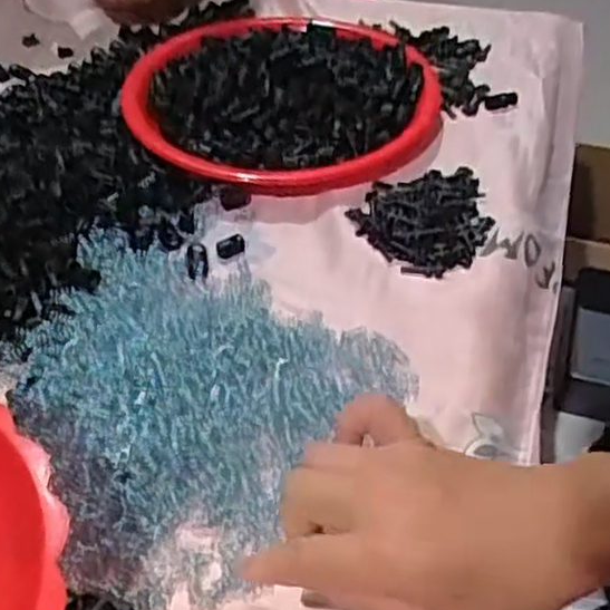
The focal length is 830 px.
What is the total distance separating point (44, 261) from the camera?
1.820ft

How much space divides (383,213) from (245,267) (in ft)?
0.349

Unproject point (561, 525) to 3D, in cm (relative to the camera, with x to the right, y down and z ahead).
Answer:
(10.6, 9.1, 34.6)

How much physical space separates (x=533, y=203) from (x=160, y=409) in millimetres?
341

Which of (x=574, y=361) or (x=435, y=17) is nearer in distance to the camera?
(x=574, y=361)

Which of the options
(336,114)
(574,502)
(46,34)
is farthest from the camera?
(46,34)

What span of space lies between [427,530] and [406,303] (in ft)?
0.734

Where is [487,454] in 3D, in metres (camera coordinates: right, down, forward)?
(0.104, 0.085, 0.476)

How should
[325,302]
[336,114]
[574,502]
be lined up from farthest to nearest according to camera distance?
[336,114]
[325,302]
[574,502]

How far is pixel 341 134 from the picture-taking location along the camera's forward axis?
2.177ft

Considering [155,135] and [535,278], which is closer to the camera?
[535,278]

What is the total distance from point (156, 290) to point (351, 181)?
7.13 inches

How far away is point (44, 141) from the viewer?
0.668m

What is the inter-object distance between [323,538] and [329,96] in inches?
17.14

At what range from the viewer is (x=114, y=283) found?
1.835ft

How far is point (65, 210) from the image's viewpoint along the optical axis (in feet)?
1.896

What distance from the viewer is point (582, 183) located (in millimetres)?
1258

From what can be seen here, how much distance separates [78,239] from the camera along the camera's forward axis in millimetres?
575

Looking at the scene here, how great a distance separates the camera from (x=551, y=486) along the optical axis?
1.188 ft

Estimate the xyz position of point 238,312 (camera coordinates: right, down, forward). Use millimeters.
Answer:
(-44, 5, 545)

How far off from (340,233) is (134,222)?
148 millimetres

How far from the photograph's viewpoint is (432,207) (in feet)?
1.997

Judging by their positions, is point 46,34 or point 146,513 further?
point 46,34
